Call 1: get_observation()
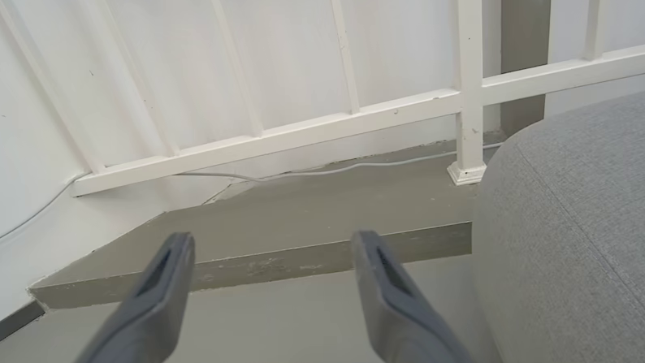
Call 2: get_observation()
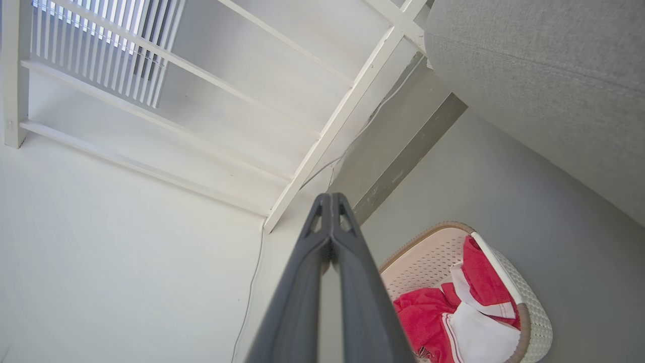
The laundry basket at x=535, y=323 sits 26.4 cm from the camera.
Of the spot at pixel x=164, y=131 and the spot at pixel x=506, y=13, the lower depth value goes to the spot at pixel x=506, y=13.
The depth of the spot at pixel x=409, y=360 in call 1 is 7.4 cm.
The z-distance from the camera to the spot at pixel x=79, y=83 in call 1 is 79.1 cm.
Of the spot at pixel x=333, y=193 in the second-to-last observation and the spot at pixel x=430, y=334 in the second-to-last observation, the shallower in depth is the spot at pixel x=430, y=334 in the second-to-last observation.
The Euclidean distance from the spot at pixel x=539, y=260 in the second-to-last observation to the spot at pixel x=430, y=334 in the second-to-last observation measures 30.5 cm.
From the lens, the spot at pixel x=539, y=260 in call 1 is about 33.9 cm away.
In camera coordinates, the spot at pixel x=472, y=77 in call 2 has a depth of 28.8 cm.
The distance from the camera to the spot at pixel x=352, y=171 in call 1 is 94.7 cm.
